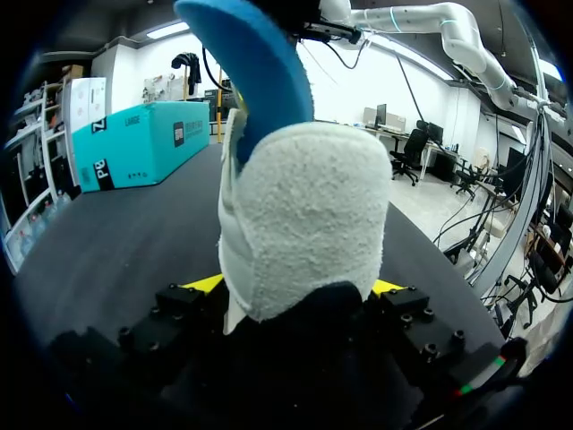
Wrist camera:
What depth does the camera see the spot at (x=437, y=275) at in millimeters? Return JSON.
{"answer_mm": 143}
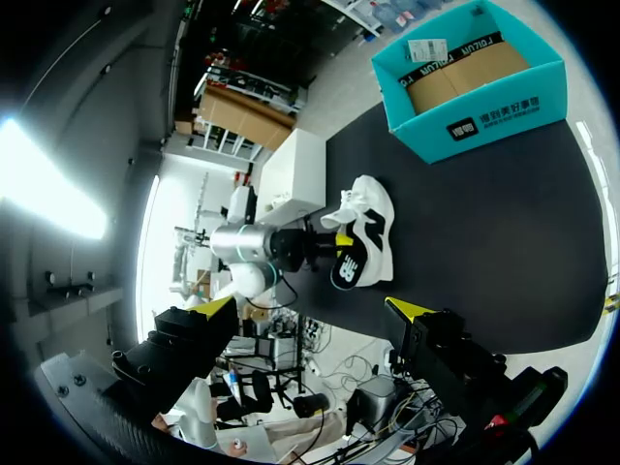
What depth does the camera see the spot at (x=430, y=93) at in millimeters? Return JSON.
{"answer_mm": 389}
